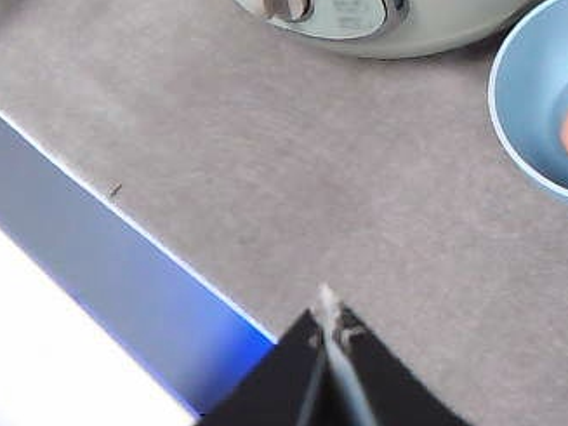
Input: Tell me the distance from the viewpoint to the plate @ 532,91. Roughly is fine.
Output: 38 cm
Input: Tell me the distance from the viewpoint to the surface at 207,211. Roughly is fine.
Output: 44 cm
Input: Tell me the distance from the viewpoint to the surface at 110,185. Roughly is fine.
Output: 47 cm
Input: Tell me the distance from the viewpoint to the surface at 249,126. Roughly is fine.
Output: 46 cm
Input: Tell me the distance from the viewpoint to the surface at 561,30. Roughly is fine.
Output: 37 cm
